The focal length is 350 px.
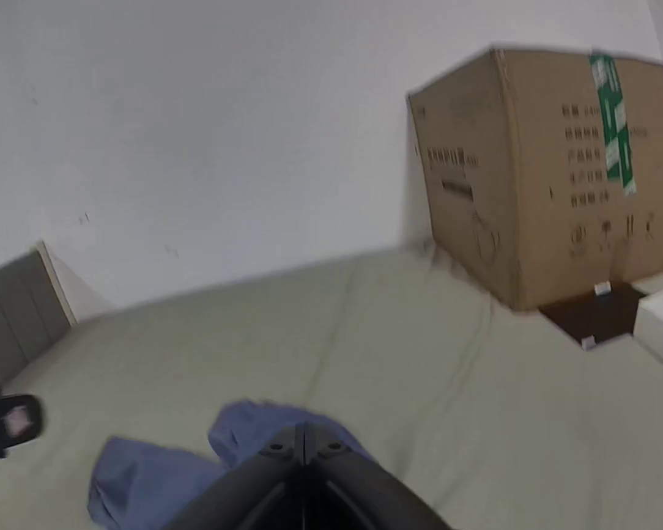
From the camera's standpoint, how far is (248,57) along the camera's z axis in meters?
1.00

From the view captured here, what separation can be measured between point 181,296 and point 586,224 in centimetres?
125.2

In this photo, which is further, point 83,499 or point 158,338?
point 158,338

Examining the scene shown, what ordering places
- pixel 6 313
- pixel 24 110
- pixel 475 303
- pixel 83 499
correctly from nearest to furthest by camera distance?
pixel 83 499 → pixel 475 303 → pixel 6 313 → pixel 24 110

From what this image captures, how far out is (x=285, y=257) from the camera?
1217mm

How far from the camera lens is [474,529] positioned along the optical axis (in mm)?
268

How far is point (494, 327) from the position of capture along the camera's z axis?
0.62m

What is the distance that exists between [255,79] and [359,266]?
0.70 meters

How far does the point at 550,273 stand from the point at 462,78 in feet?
1.45

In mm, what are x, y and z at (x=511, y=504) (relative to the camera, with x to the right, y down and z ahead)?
(199, 250, 282)

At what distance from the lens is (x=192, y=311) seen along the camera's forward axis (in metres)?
1.02

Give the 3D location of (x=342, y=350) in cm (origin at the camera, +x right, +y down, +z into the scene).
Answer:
(2.2, 16.4, 65.4)

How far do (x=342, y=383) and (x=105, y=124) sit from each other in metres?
1.19

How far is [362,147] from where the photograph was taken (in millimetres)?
1117

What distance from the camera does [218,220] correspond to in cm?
116.2

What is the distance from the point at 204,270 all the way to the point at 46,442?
816 millimetres

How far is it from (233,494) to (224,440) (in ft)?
1.40

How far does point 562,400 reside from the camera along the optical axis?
0.40 metres

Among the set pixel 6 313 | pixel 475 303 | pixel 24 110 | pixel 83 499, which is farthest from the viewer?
pixel 24 110

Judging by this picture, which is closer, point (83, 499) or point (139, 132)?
point (83, 499)

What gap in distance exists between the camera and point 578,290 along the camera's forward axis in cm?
62.4

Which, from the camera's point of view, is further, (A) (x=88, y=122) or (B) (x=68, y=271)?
(B) (x=68, y=271)

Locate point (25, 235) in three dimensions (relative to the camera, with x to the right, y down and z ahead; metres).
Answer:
(-1.319, -0.153, 1.110)
